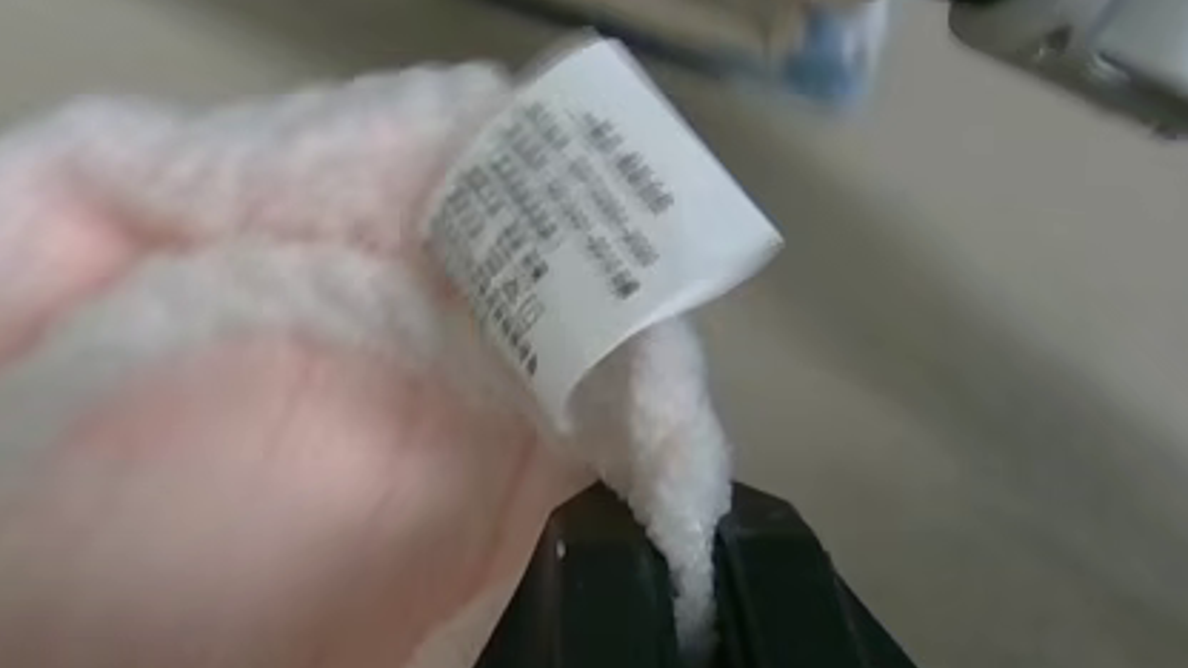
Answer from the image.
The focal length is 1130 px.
From the image, the width of the white care label is estimated at 0.9 in.
In camera coordinates, the white care label has a depth of 3.5 in.
